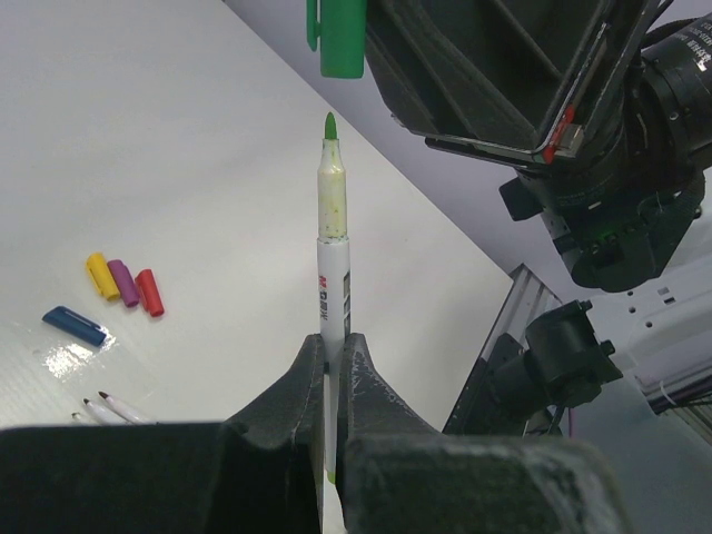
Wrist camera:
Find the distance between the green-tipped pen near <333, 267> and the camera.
128 mm.
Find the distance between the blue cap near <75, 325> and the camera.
310 mm.
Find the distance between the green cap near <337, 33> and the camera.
104 mm.
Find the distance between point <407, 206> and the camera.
674 mm.
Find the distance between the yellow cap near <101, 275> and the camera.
343 mm.
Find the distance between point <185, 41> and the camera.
617 mm.
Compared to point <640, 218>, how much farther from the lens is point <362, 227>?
341 mm.
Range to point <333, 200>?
123 mm.
